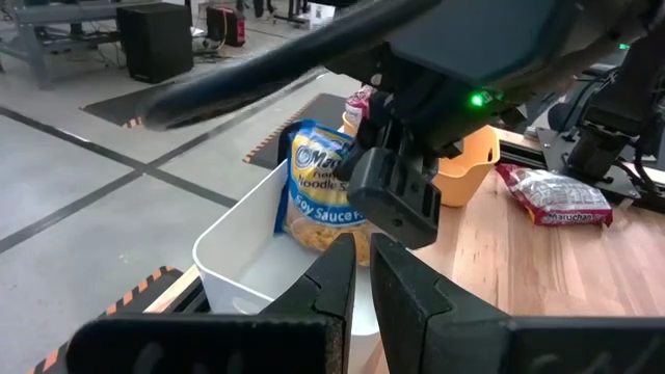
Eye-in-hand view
Prompt: Give the 3D distance separating the spot at pixel <386, 187> and the white bin at <244, 255>.
Response: Approx. 0.2 metres.

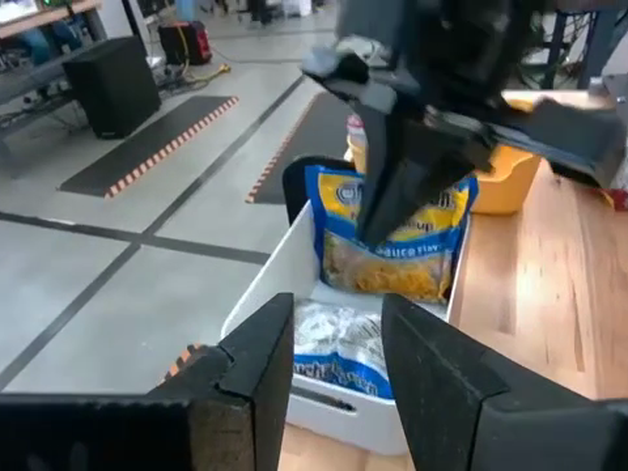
Prompt: Give the 3D distance separating the spot at pixel <178, 317> and the spot at pixel <300, 37>.
Response: Approx. 3.9 metres.

